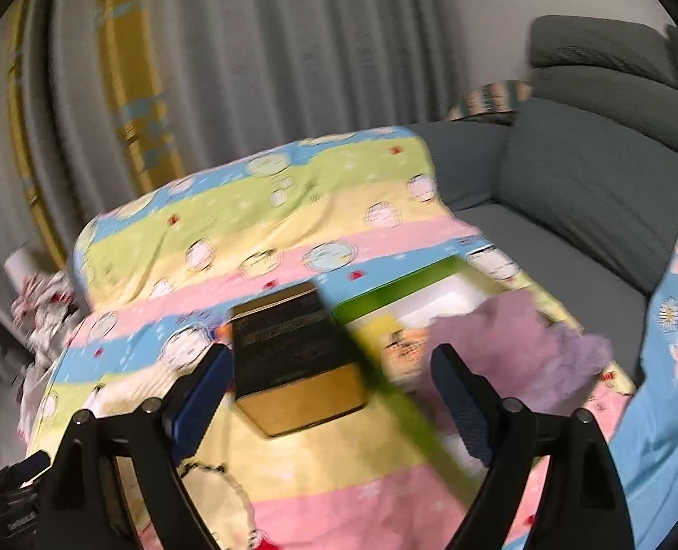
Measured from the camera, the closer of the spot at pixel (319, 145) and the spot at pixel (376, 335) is the spot at pixel (376, 335).
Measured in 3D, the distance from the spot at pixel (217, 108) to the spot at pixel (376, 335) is 947 millimetres.
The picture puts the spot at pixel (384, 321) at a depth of 355 millimetres.
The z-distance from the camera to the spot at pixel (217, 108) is 804 millimetres.
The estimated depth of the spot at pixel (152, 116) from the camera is 731 millimetres.
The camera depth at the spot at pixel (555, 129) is 491 millimetres.
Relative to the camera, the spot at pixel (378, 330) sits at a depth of 343 millimetres.
